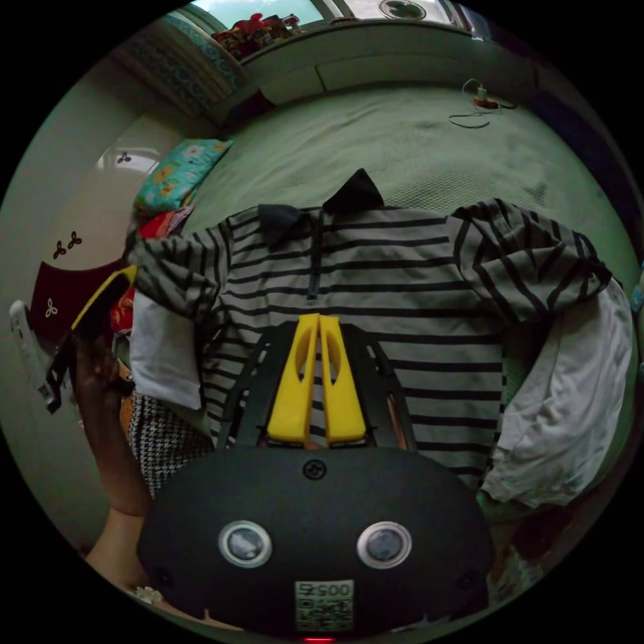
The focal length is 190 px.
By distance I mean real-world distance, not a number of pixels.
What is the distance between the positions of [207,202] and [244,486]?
35.52 inches

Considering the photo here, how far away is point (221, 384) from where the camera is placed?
1.141 ft

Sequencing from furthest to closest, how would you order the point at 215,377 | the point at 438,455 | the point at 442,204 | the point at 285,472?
1. the point at 215,377
2. the point at 442,204
3. the point at 438,455
4. the point at 285,472

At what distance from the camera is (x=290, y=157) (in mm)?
474

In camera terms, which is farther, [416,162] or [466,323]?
[416,162]

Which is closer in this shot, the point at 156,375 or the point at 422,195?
the point at 422,195

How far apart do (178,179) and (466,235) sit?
1155 millimetres

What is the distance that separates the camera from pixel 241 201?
0.50 meters

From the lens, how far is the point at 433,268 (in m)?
0.24

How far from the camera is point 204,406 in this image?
390 millimetres

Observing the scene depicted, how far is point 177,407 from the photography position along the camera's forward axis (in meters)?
0.47

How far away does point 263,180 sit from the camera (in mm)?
484

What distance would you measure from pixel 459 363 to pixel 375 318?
133 mm

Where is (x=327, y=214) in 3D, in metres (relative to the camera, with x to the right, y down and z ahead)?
(0.010, -0.199, 0.325)

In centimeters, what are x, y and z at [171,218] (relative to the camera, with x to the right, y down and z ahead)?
(-65.7, -45.2, 61.5)

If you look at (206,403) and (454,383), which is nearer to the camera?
(454,383)

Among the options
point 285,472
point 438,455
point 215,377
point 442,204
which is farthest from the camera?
point 215,377

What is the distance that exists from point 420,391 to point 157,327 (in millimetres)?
569

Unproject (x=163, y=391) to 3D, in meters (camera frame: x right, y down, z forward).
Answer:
(-0.412, 0.179, 0.380)

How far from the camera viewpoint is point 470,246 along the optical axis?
8.65 inches

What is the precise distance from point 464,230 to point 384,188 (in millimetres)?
182

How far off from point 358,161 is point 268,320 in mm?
430

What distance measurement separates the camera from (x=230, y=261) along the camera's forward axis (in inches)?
15.68
